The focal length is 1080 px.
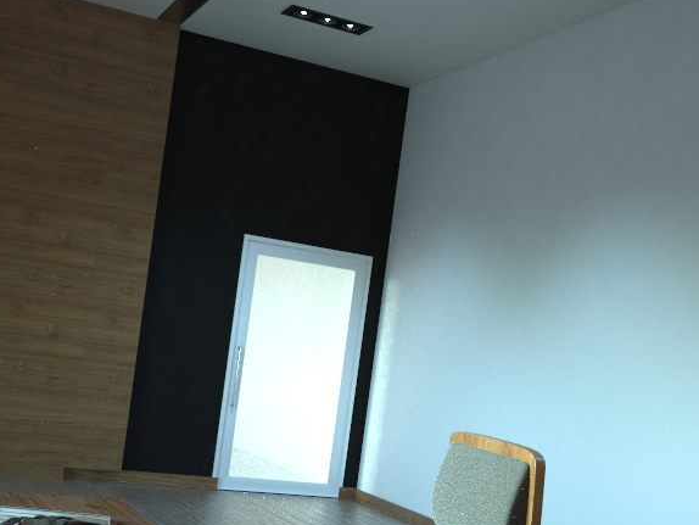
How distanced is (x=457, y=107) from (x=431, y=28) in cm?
101

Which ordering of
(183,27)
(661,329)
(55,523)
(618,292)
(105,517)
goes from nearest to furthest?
1. (55,523)
2. (105,517)
3. (661,329)
4. (618,292)
5. (183,27)

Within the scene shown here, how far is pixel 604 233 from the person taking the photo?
22.3ft

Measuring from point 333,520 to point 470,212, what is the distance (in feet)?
8.53

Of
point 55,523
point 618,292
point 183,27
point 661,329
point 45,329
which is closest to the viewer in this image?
point 55,523

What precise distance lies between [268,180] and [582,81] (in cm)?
302

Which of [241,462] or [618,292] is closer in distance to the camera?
[618,292]

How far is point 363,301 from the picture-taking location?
31.4ft

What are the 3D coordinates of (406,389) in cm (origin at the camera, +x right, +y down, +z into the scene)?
(47, 106, 895)

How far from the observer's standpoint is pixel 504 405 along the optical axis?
7.52 metres

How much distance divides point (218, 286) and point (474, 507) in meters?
7.25

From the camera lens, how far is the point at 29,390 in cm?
834

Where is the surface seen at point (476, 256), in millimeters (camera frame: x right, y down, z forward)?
(970, -45, 8232)

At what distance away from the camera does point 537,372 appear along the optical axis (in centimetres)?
722

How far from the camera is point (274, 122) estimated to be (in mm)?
9310

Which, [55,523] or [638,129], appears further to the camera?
[638,129]

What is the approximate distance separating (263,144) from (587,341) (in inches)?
144

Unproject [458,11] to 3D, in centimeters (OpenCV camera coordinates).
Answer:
(76, -173, 761)

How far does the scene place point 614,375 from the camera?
646 centimetres

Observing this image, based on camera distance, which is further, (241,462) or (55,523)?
(241,462)

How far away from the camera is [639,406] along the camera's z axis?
6.20 meters

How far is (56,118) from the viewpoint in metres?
8.49

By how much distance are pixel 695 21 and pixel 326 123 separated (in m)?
3.85
